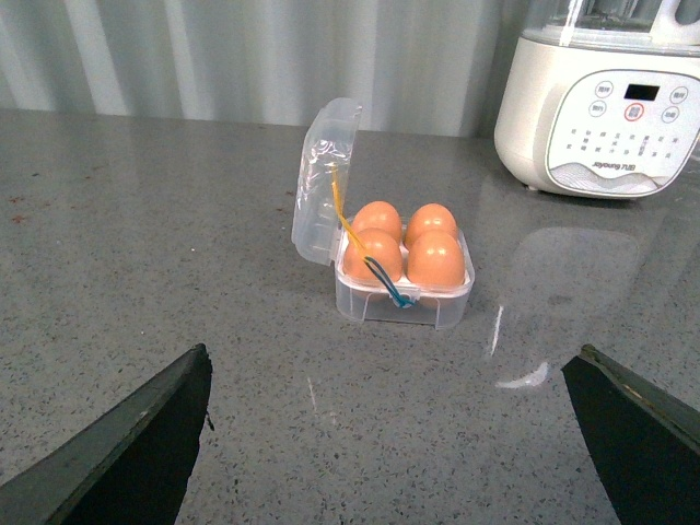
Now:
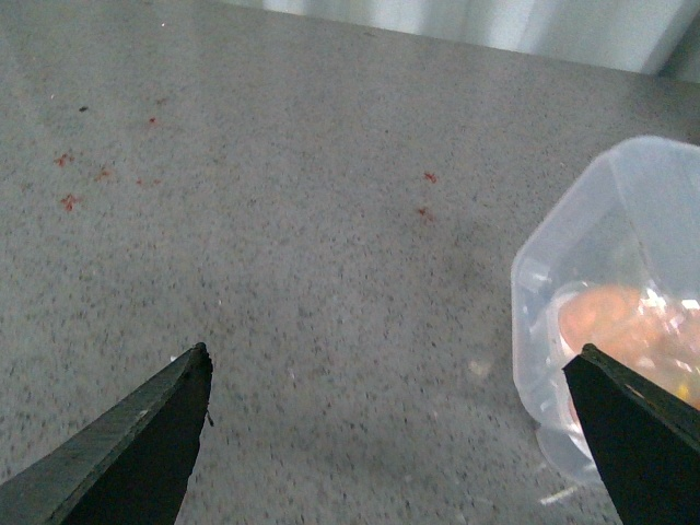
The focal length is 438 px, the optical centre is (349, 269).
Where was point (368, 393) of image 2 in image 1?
[221, 290]
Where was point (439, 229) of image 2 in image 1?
[289, 216]
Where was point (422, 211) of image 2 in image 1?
[280, 209]
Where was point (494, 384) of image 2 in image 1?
[310, 281]
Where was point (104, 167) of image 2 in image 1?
[47, 202]
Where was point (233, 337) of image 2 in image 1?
[131, 273]
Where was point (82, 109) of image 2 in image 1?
[34, 175]
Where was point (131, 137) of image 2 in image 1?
[70, 186]
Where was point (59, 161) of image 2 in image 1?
[13, 200]
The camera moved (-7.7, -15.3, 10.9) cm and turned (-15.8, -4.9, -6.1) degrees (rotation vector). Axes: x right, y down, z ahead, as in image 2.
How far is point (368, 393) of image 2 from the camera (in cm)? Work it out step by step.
In image 1: (221, 290)
Lens distortion: small
Corrected for the turn = (221, 290) rotated by (15.8, 4.9, 6.1) degrees = (263, 156)
Shift in y = 156 − 393 = -237 px
Pixels from centre = 156 − 269 = -113 px
Depth = (focal length × move down − pixels from centre × move ahead) ÷ shift = (438 × (-15.3) − (-113) × 10.9) ÷ (-237) = (-6701.4 − (-1231.7)) ÷ (-237) = -5469.7 ÷ (-237) = 23.1 cm
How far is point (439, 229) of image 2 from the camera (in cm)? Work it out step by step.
In image 1: (289, 216)
Lens distortion: small
Corrected for the turn = (289, 216) rotated by (15.8, 4.9, 6.1) degrees = (337, 82)
Shift in y = 82 − 229 = -147 px
Pixels from centre = 82 − 269 = -187 px
Depth = (focal length × move down − pixels from centre × move ahead) ÷ shift = (438 × (-15.3) − (-187) × 10.9) ÷ (-147) = (-6701.4 − (-2038.3)) ÷ (-147) = -4663.1 ÷ (-147) = 31.7 cm
